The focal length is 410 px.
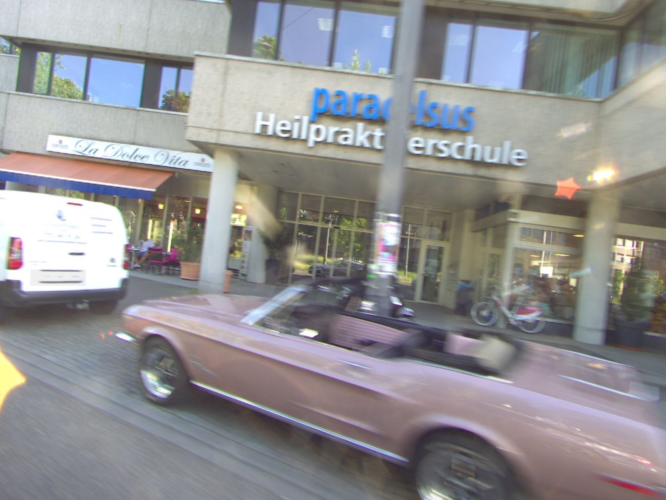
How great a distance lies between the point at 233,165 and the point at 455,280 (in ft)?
28.6

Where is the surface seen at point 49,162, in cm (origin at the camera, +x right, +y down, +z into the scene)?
(-1002, -296, 1495)

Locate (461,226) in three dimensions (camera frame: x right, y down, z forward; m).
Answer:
(4.64, -0.81, 14.63)

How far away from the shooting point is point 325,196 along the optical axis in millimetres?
15639

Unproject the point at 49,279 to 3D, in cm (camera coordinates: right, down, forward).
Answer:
(-394, 40, 583)

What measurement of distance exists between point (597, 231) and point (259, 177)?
981cm

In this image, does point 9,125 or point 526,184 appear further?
point 9,125

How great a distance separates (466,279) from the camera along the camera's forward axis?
1426 centimetres

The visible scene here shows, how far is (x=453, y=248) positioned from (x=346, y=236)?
995cm

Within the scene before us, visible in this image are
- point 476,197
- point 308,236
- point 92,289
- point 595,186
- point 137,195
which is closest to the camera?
point 92,289

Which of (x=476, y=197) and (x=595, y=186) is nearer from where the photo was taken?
(x=595, y=186)

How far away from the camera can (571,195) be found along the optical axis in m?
10.0

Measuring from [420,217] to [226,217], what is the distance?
34.4 feet

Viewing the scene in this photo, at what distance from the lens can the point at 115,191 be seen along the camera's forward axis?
13.8m

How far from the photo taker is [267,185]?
49.0 feet

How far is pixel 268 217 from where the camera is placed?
49.2 ft

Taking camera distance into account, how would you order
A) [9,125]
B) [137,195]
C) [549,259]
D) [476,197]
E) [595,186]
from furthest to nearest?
1. [549,259]
2. [9,125]
3. [137,195]
4. [476,197]
5. [595,186]

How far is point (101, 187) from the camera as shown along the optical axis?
13767 mm

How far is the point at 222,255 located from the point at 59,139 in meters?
9.07

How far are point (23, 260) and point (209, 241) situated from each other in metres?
4.84

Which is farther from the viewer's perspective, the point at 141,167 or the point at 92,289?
the point at 141,167

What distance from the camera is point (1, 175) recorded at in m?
14.0

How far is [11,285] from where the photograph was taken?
548cm
